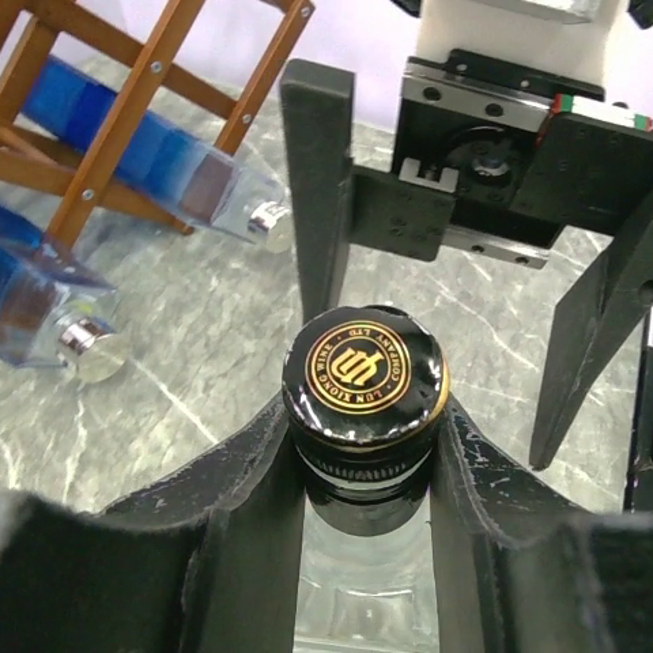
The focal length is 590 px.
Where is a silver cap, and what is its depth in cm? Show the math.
Pixel: (90, 346)
Opposite edges: (63, 331), (118, 369)
Apparent size = sqrt((118 - 63)^2 + (369 - 331)^2) = 67 px
Physical size: about 3.7 cm
Distance from the camera = focal length * physical size / apparent size = 590 * 3.7 / 67 = 32.6 cm
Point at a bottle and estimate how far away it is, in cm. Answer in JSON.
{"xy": [6, 279], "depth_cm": 34.7}
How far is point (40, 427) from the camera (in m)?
0.39
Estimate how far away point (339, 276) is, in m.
0.22
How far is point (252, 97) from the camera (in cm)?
50.6
